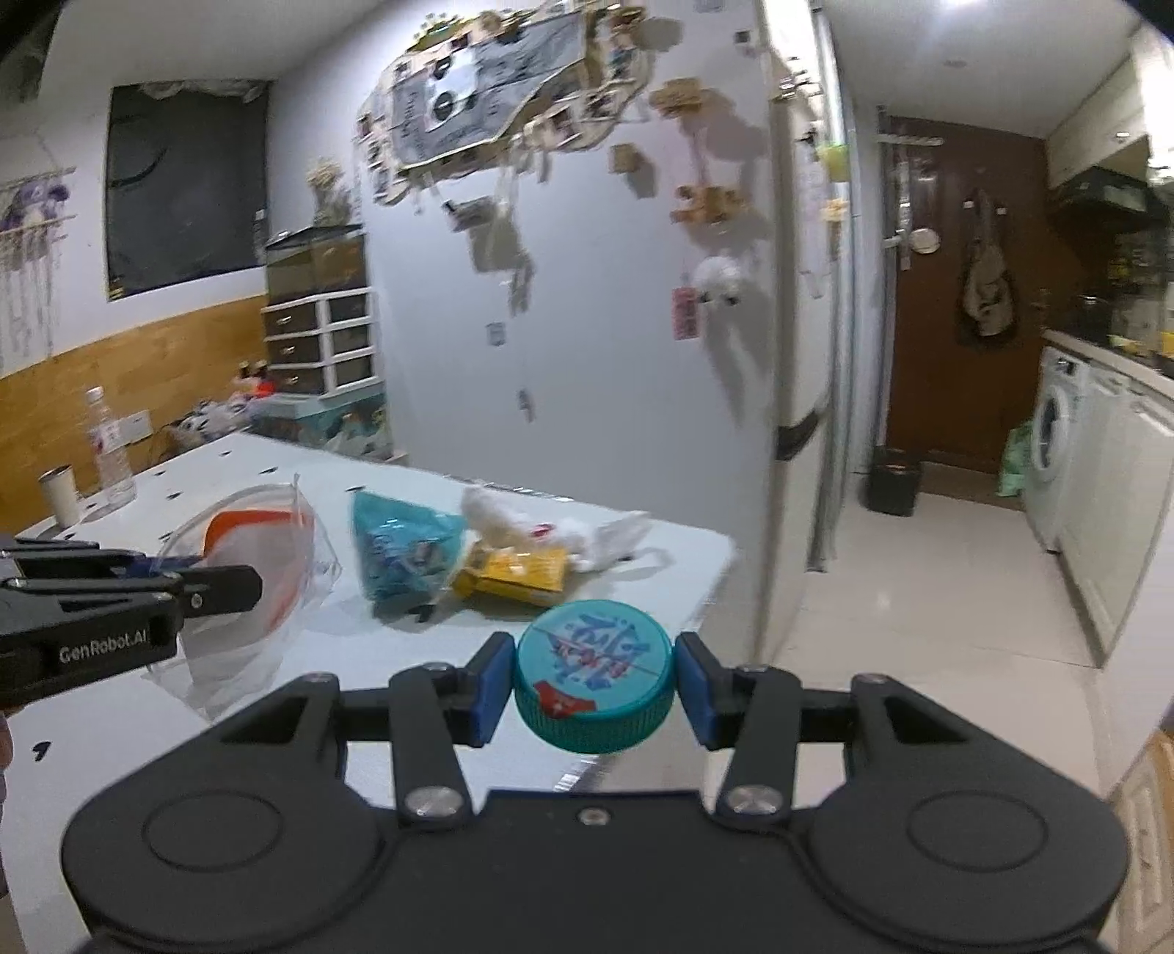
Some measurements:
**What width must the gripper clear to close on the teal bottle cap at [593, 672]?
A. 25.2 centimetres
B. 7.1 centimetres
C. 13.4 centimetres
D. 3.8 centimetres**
D

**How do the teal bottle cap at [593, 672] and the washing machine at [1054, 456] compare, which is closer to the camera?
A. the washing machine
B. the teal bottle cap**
B

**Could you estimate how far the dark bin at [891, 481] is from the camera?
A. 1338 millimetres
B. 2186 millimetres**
B

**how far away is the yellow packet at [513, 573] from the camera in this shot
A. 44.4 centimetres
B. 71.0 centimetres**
A

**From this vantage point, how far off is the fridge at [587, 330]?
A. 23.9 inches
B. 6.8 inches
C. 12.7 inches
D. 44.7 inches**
D

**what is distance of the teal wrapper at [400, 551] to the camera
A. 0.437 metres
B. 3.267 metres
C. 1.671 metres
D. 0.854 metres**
A

